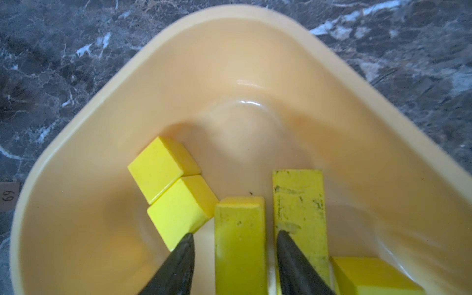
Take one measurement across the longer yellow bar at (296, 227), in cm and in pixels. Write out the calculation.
Actual size: about 3.0 cm
Edge pixels: (274, 229), (326, 226)
Size in the image = sqrt((326 - 274)^2 + (229 - 226)^2) = 52 px
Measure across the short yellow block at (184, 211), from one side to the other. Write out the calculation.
Actual size: about 2.9 cm
Edge pixels: (167, 190), (198, 228)
Size in the image = sqrt((198 - 167)^2 + (228 - 190)^2) = 49 px
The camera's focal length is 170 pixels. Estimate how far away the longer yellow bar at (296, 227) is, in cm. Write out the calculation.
Distance = focal length * actual size / size in the image = 170 * 3.0 / 52 = 9.8 cm
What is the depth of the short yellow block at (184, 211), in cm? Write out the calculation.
Distance = focal length * actual size / size in the image = 170 * 2.9 / 49 = 10.1 cm
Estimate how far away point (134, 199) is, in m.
0.132
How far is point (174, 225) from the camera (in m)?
0.099
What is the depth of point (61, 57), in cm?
17.8
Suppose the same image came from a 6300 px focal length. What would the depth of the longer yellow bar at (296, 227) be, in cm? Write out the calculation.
Distance = focal length * actual size / size in the image = 6300 * 3.0 / 52 = 363.5 cm
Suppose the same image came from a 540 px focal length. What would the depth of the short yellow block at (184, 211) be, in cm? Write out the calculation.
Distance = focal length * actual size / size in the image = 540 * 2.9 / 49 = 32.0 cm
